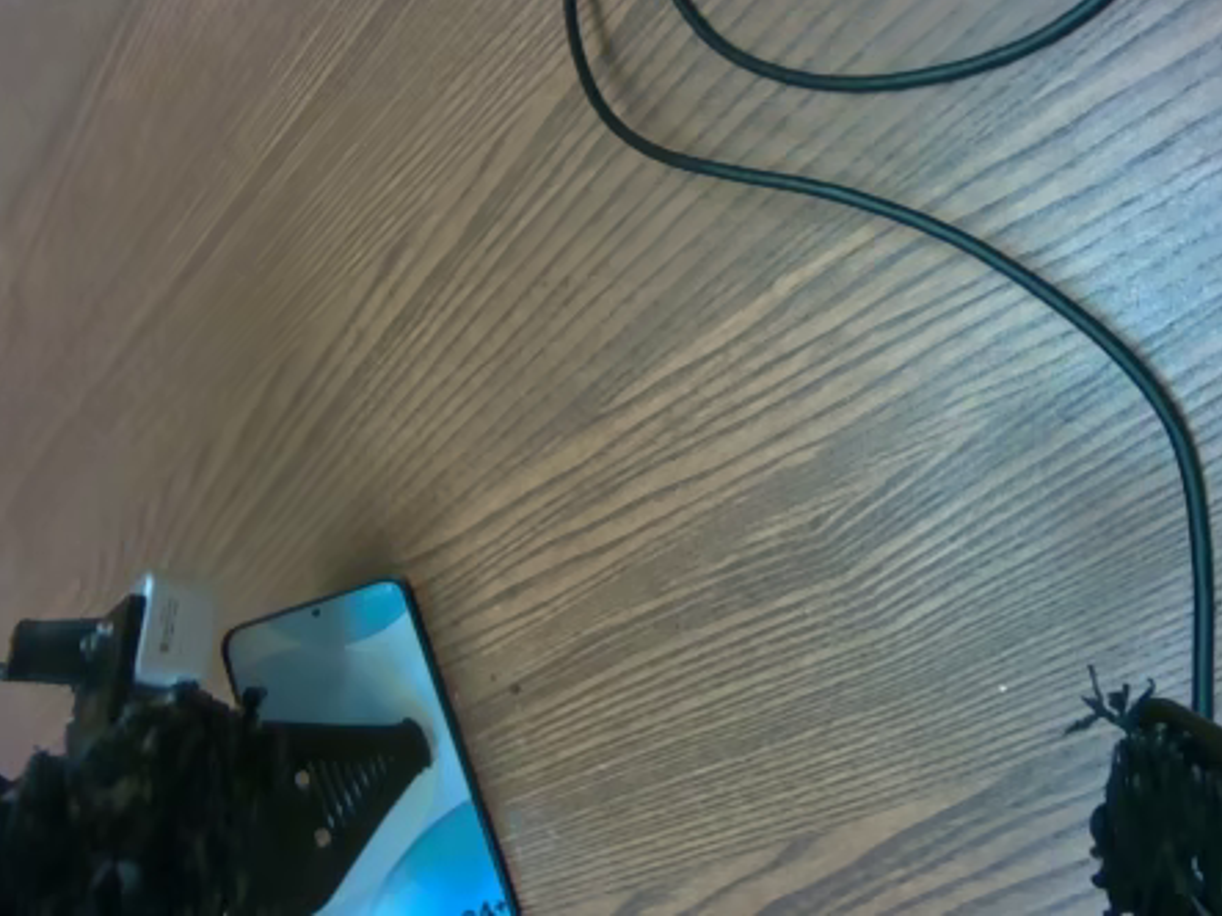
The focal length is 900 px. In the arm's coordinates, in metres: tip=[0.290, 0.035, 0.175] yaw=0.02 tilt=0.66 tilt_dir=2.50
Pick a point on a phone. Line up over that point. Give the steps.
Phone: pixel (332, 655)
Spot straight below the gripper: (1033, 517)
Offset right in the picture ≈ -0.285 m
Offset up in the picture ≈ -0.083 m
Picture right, in the arm's axes = (cos(yaw), sin(yaw)) = (cos(0.02), sin(0.02)) = (1.000, 0.020)
Picture up, in the arm's axes = (-sin(yaw), cos(yaw)) = (-0.020, 1.000)
Move = offset right × picture right + offset up × picture up = -0.285 × (1.000, 0.020) + (-0.083) × (-0.020, 1.000) = (-0.283, -0.089) m
Goal = tip + move = (0.290, 0.035) + (-0.283, -0.089) = (0.007, -0.054) m
Distance to move = √((-0.283)² + (-0.089)²) = 0.297 m
Lined up already (within 0.02 m)? 0.297 ≥ 0.02, so no
